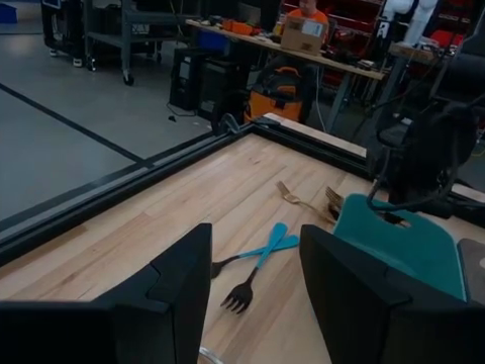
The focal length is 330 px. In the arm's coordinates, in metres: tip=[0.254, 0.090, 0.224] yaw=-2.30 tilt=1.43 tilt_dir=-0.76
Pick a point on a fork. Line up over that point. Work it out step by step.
Fork: at (238, 299)
Where the gripper would land: below the picture
Error right in the picture ~ 0.046 m
Error up in the picture ~ 0.182 m
Picture right, in the arm's axes = (cos(yaw), sin(yaw)) = (cos(-2.30), sin(-2.30)) = (-0.666, -0.746)
Picture up, in the arm's axes = (-sin(yaw), cos(yaw)) = (0.746, -0.666)
Move = error right * picture right + error up * picture up = 0.046 * (-0.666, -0.746) + 0.182 * (0.746, -0.666) = (0.105, -0.156) m
New position = tip + move = (0.254, 0.090) + (0.105, -0.156) = (0.359, -0.066) m
Distance to move = sqrt(0.105**2 + (-0.156)**2) = 0.188 m
Lined up before moving (within 0.02 m)? 0.188 >= 0.02, so no
